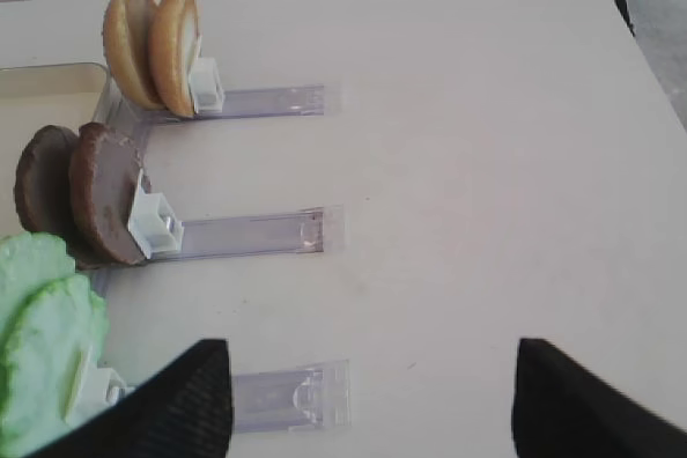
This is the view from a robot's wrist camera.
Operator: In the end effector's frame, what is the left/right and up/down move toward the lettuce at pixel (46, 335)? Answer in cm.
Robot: It's 15.2cm left and 6.4cm down in the gripper's frame.
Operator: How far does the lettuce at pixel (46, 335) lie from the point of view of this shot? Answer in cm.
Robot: It's 26.7cm away.
